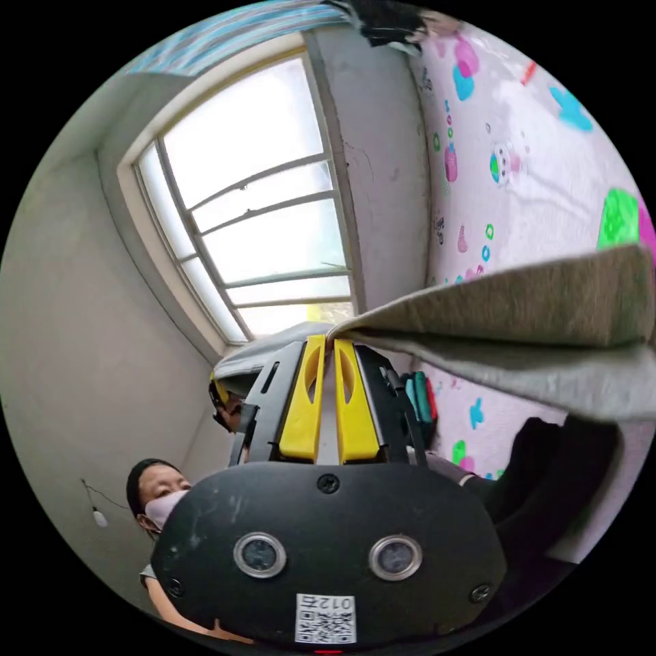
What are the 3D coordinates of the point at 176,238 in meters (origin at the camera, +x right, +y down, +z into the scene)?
(-1.517, -0.941, 1.401)

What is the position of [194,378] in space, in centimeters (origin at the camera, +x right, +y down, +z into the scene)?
(-184.5, 61.2, 219.7)

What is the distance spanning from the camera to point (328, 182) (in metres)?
1.034

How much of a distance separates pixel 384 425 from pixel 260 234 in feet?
5.369

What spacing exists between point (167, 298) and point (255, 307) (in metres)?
1.017

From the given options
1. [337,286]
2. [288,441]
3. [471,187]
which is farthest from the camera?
[337,286]

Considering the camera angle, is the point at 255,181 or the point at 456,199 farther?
the point at 255,181

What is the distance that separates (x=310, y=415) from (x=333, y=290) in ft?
5.317

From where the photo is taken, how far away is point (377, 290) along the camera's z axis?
133.4 cm

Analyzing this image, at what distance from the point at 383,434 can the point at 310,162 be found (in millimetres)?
1448

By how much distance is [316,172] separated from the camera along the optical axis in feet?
3.249

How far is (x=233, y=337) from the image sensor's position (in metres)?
2.402

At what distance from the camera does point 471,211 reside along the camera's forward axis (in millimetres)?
495

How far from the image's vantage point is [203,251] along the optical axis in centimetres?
146.4

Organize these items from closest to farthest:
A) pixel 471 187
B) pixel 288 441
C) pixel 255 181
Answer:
pixel 288 441 < pixel 471 187 < pixel 255 181

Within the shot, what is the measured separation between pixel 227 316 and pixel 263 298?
65.2cm

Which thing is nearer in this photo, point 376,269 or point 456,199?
point 456,199

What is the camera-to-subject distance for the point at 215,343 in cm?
224.2

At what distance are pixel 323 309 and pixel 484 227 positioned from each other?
149.7cm

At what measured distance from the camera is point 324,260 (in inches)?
57.47

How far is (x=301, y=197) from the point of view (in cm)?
111.8

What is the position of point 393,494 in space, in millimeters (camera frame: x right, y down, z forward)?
(18, 44, 40)
